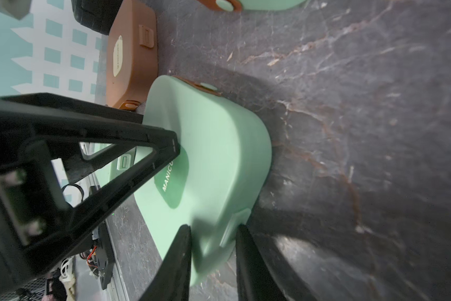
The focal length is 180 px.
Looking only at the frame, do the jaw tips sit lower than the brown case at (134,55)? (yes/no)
yes
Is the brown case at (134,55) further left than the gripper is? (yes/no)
yes
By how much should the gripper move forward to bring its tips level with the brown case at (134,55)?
~13.6 cm
